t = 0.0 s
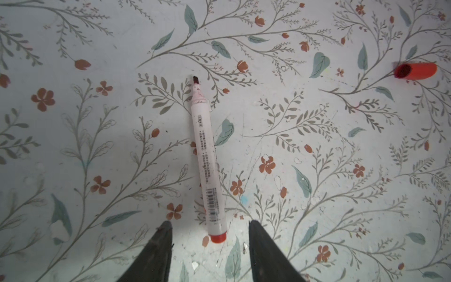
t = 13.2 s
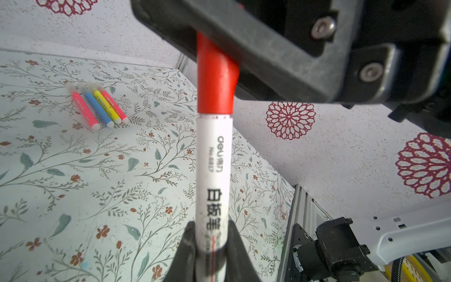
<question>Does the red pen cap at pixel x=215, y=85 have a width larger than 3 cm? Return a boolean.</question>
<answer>False</answer>
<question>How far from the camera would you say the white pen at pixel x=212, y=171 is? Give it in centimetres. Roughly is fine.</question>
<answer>6 cm</answer>
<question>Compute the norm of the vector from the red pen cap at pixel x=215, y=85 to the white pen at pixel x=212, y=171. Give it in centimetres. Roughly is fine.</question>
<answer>3 cm</answer>
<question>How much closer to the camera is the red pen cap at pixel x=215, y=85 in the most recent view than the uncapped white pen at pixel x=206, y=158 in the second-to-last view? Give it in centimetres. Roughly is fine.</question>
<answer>7 cm</answer>
